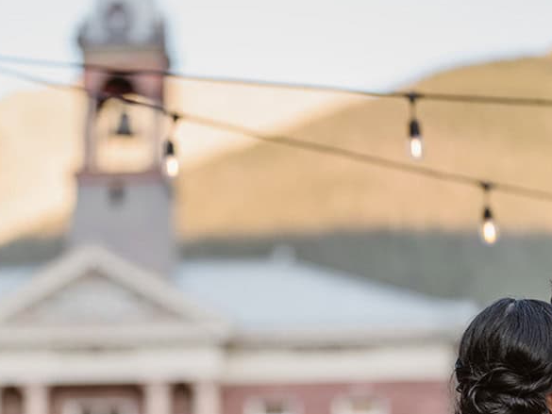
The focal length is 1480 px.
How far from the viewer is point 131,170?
2967 cm

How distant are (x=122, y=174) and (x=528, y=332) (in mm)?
27032

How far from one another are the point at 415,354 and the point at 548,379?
24326 mm

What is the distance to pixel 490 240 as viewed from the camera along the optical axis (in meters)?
8.95

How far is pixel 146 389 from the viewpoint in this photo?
2682 centimetres

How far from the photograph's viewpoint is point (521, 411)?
267 centimetres

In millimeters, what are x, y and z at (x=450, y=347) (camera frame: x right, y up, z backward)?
(3202, -2578, -26981)

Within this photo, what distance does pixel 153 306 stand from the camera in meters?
27.0

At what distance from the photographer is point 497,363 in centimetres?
270

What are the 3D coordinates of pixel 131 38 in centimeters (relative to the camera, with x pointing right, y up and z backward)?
(-280, 326, -2882)

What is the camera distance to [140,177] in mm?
29487

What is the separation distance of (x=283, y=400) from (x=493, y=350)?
24.5 metres

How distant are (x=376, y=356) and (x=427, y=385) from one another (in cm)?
107

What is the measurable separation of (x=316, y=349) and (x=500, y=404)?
80.1 feet

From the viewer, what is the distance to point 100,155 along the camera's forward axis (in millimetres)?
30657

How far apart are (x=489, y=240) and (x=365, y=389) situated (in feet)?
60.3

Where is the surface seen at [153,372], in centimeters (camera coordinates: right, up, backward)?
(-224, -301, -2677)

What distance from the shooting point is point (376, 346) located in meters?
26.9
